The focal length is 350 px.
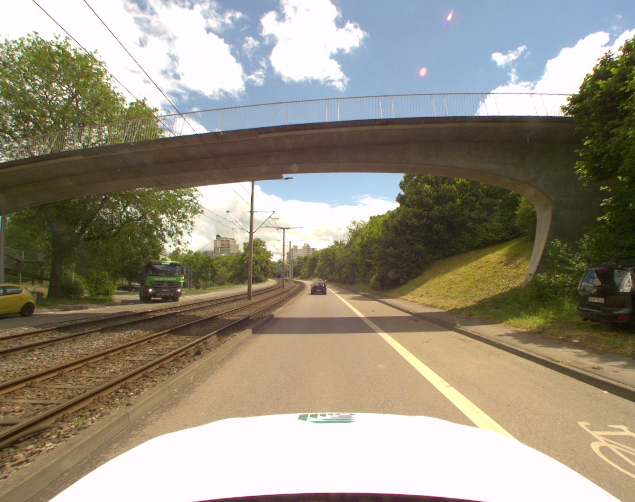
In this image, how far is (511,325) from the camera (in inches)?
403

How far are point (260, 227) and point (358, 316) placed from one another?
50.7 ft

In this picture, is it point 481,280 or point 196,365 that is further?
point 481,280

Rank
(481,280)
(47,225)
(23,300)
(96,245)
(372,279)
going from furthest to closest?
(372,279) → (96,245) → (47,225) → (481,280) → (23,300)

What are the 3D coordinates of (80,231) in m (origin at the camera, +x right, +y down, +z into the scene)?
(-17.97, -1.41, 27.03)

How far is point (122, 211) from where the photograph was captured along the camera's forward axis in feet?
87.9

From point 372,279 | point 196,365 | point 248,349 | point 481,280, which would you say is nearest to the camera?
point 196,365

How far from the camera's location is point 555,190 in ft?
52.6

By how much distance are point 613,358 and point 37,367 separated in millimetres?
10502

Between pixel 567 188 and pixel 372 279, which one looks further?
pixel 372 279

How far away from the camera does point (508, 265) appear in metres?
21.6

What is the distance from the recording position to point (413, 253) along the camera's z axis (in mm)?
34177

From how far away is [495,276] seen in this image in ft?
67.8

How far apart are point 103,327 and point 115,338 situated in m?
3.57

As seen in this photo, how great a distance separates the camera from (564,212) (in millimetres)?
16122

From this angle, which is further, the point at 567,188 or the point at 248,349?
the point at 567,188

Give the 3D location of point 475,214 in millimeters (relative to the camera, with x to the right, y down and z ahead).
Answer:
(13265, -2922, 29619)

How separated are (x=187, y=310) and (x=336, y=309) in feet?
25.8

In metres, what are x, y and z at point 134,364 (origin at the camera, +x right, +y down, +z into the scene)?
(-3.71, 2.29, 7.02)

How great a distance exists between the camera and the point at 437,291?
22687 mm

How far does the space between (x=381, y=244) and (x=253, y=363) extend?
95.1 ft

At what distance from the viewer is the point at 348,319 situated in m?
14.4

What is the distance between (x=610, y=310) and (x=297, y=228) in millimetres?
52569
